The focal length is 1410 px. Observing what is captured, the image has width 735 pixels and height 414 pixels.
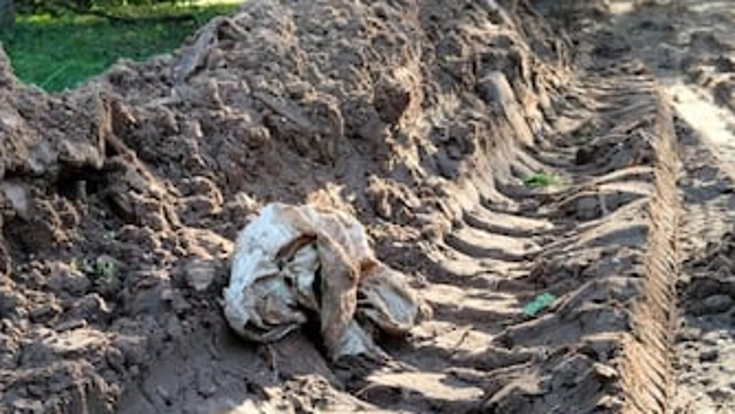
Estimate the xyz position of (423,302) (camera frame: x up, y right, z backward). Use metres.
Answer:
(-0.45, 0.26, -6.69)

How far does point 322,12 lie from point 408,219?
1.82 m

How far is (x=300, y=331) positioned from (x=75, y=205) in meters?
0.99

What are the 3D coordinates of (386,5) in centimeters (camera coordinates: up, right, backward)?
(137, 14, -982)

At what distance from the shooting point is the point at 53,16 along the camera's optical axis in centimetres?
1758

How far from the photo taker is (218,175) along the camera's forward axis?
6.42 m

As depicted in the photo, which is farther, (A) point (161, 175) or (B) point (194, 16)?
(B) point (194, 16)

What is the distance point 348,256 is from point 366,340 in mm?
368

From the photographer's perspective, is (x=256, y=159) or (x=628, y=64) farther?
(x=628, y=64)

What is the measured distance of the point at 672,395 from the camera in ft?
18.8

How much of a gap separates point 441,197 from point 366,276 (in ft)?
6.86

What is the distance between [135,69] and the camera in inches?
291

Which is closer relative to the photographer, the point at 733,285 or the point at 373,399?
the point at 373,399

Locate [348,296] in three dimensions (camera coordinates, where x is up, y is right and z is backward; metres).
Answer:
(-0.37, -0.08, -5.89)

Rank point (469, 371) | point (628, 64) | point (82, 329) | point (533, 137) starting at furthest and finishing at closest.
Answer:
point (628, 64)
point (533, 137)
point (469, 371)
point (82, 329)

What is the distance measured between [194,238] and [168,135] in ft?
2.25

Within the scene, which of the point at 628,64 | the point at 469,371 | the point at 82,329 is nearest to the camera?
the point at 82,329

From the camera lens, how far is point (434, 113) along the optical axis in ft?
30.5

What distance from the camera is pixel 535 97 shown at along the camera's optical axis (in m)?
11.9

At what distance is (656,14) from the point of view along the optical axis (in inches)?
757

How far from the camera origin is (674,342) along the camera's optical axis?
6377 millimetres

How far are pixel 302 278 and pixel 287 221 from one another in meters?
0.24

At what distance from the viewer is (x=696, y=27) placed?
1755cm
